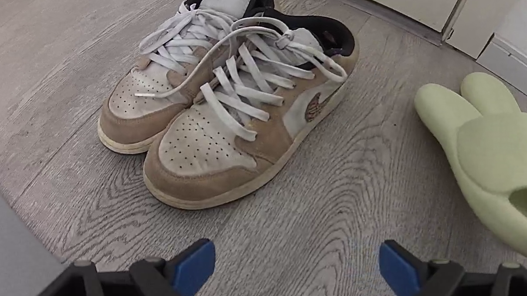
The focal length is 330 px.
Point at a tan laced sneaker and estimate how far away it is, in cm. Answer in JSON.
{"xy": [224, 147], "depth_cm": 25.0}
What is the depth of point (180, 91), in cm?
26.8
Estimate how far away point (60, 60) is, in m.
0.332
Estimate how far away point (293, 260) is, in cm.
25.7
